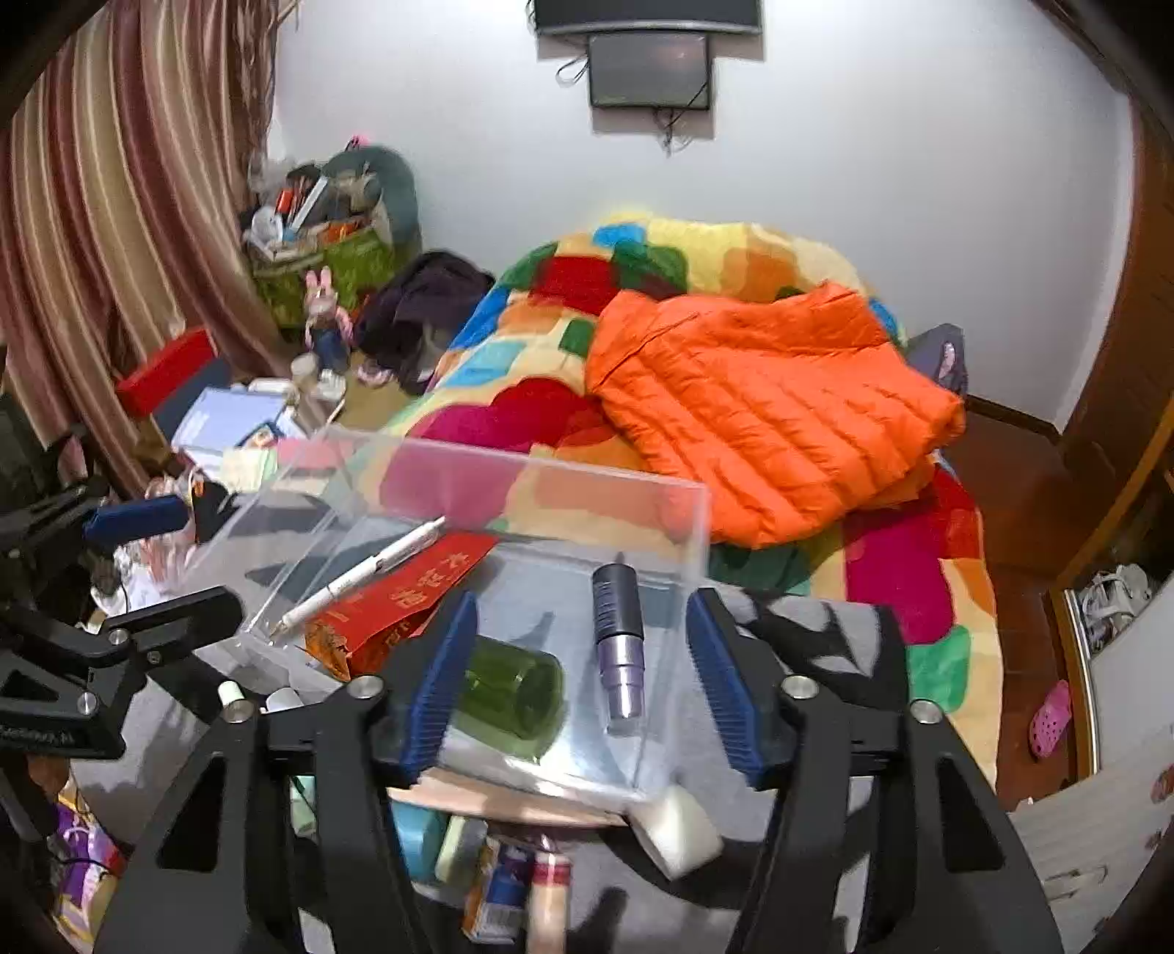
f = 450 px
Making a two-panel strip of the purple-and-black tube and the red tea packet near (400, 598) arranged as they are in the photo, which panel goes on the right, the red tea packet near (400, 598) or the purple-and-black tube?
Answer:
the purple-and-black tube
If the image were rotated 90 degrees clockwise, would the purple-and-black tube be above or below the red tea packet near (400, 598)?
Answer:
below
